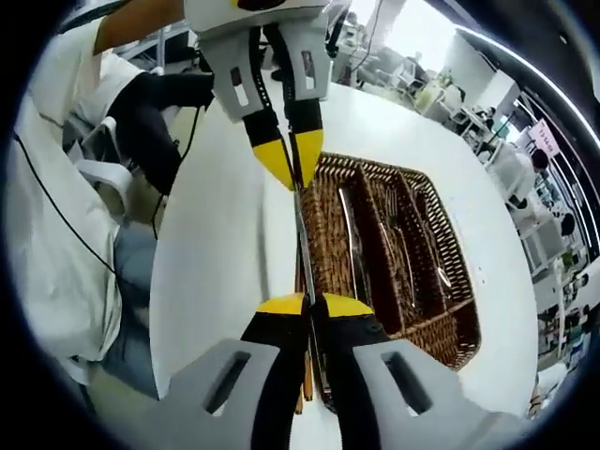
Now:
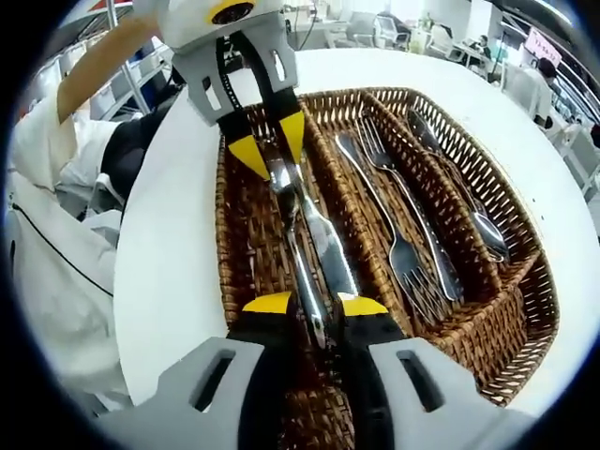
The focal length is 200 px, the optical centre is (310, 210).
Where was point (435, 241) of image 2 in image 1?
[413, 277]
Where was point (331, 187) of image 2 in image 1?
[372, 235]
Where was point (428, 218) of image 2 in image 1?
[413, 264]
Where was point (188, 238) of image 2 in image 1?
[257, 239]
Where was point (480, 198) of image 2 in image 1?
[443, 259]
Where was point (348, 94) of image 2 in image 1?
[387, 167]
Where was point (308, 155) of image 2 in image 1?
[354, 204]
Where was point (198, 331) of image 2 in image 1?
hidden
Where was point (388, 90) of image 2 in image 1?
[411, 171]
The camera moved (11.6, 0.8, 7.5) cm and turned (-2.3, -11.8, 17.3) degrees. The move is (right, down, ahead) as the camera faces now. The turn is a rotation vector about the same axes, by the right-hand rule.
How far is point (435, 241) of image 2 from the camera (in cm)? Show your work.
Match in image 1: (413, 277)
Lens distortion: too large to triangulate
Depth by eye ~ 14.2 cm
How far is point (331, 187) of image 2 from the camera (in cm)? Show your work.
Match in image 1: (372, 235)
Lens distortion: small
With the camera's turn undone = (372, 235) rotated by (2.3, 11.8, -17.3) degrees = (424, 201)
Parallax in x = 424 - 331 = 93 px
Pixels from centre = 424 - 310 = 114 px
Depth = (focal length * move right - pixels from centre * move ahead) / parallax = (200 * 11.6 - 114 * 7.5) / 93 = (2320 - 855) / 93 = 1465 / 93 = 15.8 cm
